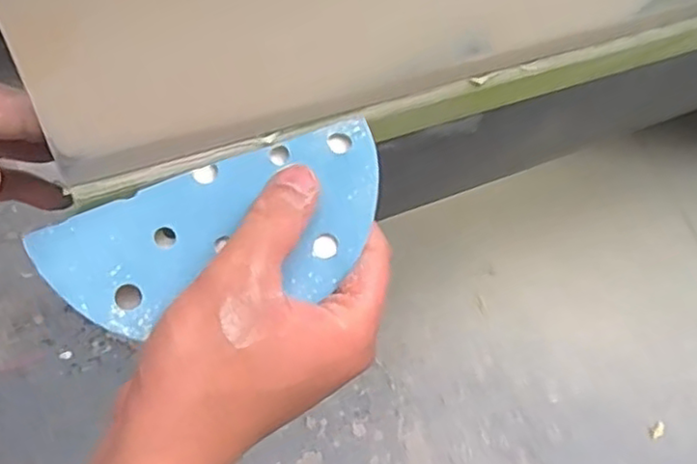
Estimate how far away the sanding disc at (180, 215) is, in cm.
28.2
